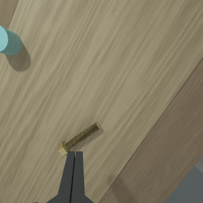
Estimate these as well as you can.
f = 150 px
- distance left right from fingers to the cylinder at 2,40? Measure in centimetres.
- Probably 8.9 cm left.
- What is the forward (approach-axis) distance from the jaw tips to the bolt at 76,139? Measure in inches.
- About 2.5 in along the axis.
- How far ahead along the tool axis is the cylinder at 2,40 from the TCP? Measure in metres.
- About 0.061 m, forward only.
